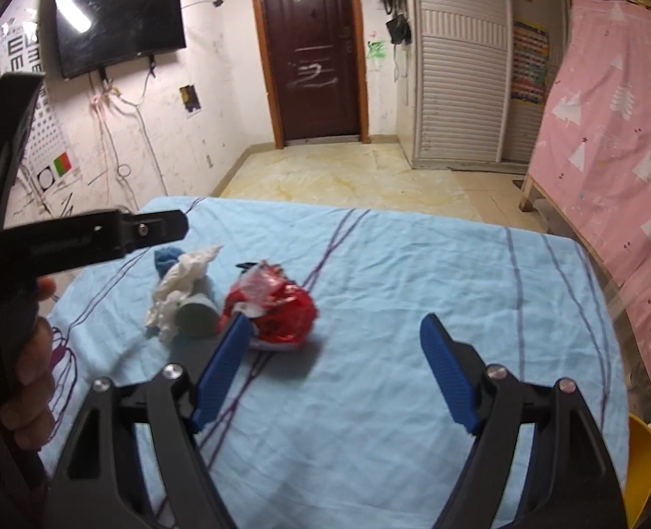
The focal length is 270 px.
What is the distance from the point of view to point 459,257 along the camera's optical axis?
0.209 meters

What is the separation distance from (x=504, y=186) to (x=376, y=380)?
2.102 metres

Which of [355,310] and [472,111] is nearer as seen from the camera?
[355,310]

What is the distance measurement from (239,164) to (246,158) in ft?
0.631

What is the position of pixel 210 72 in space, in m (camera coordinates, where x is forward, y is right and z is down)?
(1.552, -0.902, -1.444)

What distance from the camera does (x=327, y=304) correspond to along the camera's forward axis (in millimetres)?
196

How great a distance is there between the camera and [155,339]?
181 mm

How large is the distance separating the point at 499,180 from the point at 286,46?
213.7 centimetres

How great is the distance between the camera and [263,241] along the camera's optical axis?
254mm

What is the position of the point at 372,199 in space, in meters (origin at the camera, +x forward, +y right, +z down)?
(1.649, 0.292, -0.404)

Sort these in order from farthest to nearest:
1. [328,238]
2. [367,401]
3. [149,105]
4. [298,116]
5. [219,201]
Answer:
[298,116] → [149,105] → [219,201] → [328,238] → [367,401]

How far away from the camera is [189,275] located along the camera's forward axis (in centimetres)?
18.5

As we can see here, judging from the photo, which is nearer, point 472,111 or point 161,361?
point 161,361

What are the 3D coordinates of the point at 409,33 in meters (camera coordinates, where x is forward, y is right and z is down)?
(1.207, 0.528, -1.476)

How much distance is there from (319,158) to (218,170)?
0.848m

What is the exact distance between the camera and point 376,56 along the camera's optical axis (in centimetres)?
177.2

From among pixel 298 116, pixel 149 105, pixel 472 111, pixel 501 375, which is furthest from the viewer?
pixel 298 116

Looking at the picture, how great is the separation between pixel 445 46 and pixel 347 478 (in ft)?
6.671

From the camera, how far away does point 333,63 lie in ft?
6.322

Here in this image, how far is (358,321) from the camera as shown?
18.3 cm

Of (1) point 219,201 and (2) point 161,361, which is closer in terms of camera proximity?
(2) point 161,361

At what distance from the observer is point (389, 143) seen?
2.314 meters

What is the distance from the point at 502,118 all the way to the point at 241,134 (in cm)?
228.6
